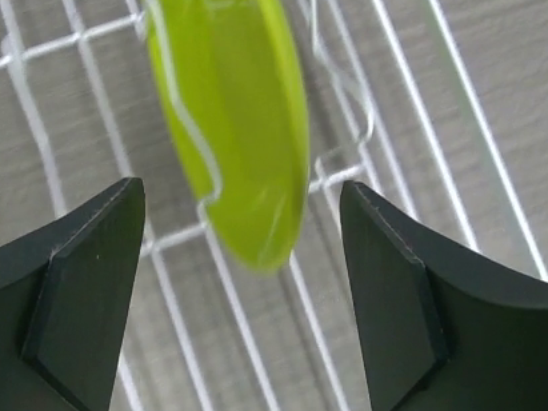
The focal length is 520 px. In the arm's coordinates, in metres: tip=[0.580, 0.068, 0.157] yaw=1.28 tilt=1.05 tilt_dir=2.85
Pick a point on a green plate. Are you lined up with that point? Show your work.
Green plate: at (266, 106)
Going straight down, the gripper lands at: (239, 200)
Error right in the image ~ 0.008 m
Error up in the image ~ 0.026 m
Image right, in the arm's axes = (cos(yaw), sin(yaw)) = (cos(1.28), sin(1.28)) = (0.287, 0.958)
Image up, in the arm's axes = (-sin(yaw), cos(yaw)) = (-0.958, 0.287)
Move = error right * image right + error up * image up = 0.008 * (0.287, 0.958) + 0.026 * (-0.958, 0.287) = (-0.023, 0.015) m
Target = tip + move = (0.580, 0.068) + (-0.023, 0.015) = (0.557, 0.083) m
Length of the move = sqrt((-0.023)**2 + 0.015**2) = 0.027 m
Lined up (within 0.02 m)? 0.027 >= 0.02, so no
